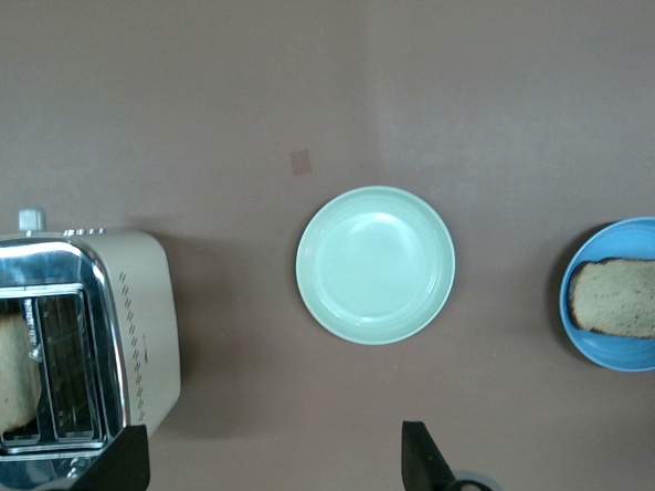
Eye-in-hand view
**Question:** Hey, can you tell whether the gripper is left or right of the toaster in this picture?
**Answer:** Right

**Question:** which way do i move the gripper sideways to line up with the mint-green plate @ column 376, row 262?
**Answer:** Right

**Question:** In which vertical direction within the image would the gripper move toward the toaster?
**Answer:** Up

